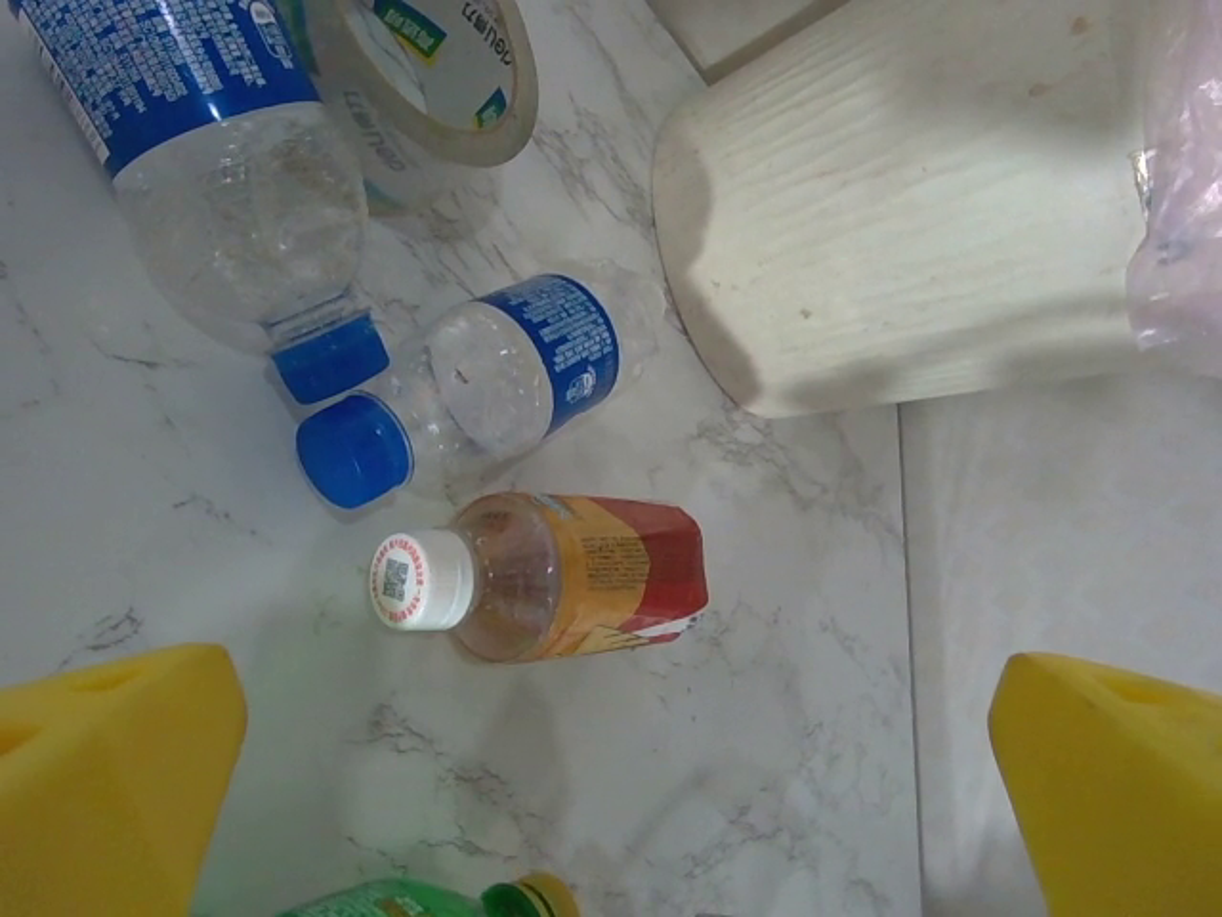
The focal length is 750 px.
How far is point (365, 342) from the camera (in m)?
0.213
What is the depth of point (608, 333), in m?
0.273
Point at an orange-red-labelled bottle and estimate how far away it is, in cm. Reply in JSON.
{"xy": [573, 574], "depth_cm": 23.9}
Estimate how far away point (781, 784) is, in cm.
44.6
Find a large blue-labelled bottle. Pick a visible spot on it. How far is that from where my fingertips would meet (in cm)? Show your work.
Where the fingertips would meet: pixel (616, 688), depth ≈ 9.5 cm
Large blue-labelled bottle: pixel (210, 134), depth ≈ 17.3 cm
Forward = object depth - fingertip depth = 17.3 - 9.5 = 7.8 cm
Right of the fingertips ≈ -9.4 cm
Down from the fingertips ≈ -10.5 cm
Distance = √(forward² + right² + down²) = √(7.8² + (-9.4)² + (-10.5)²) = 16.1 cm
